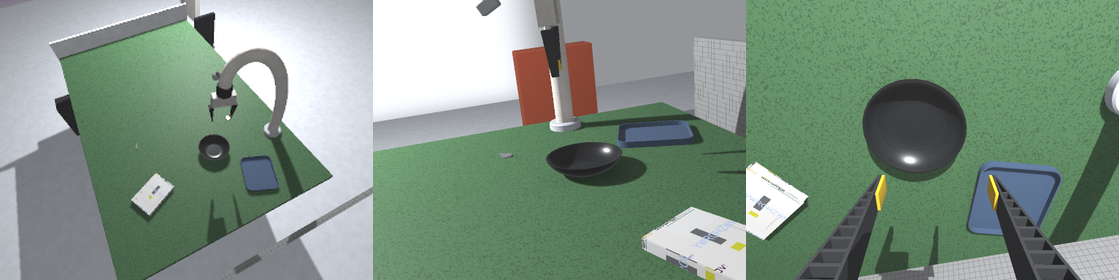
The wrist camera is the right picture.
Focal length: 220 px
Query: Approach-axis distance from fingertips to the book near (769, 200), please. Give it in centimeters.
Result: 19.7 centimeters.
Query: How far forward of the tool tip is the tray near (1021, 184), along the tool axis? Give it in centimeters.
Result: 20.8 centimeters.
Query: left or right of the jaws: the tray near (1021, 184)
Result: Right.
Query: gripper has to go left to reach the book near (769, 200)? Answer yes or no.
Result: Yes.
